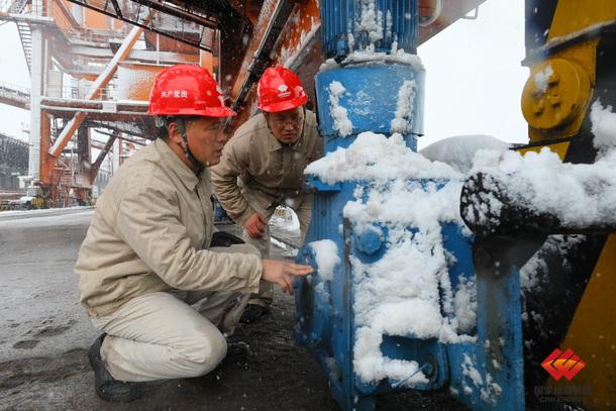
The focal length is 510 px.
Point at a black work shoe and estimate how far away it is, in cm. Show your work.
Pixel: (109, 382)
Opposite edges: (89, 350), (128, 401)
Size in the image = sqrt((128 - 89)^2 + (401 - 350)^2) = 64 px
Actual size ≈ 19.8 cm
Distance from the camera = focal length * actual size / size in the image = 510 * 19.8 / 64 = 157.8 cm
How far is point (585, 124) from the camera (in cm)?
121.9
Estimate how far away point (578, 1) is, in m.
1.25
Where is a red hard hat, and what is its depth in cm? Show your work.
Pixel: (187, 93)
Opposite edges: (151, 88), (235, 113)
Size in the image = sqrt((235 - 151)^2 + (113 - 88)^2) = 88 px
Actual size ≈ 28.5 cm
Distance from the camera = focal length * actual size / size in the image = 510 * 28.5 / 88 = 165.2 cm
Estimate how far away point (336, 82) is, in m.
1.39
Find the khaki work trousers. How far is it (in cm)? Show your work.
Pixel: (171, 331)
Opposite edges: (104, 360), (247, 299)
Size in the image = sqrt((247 - 104)^2 + (360 - 299)^2) = 155 px
Actual size ≈ 47.6 cm
Distance from the camera = focal length * actual size / size in the image = 510 * 47.6 / 155 = 156.6 cm
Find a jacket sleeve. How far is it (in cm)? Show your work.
Pixel: (177, 248)
Opposite edges: (119, 207), (254, 292)
Size in the image = sqrt((254 - 119)^2 + (292 - 207)^2) = 160 px
Actual size ≈ 46.2 cm
Distance from the camera = focal length * actual size / size in the image = 510 * 46.2 / 160 = 147.3 cm
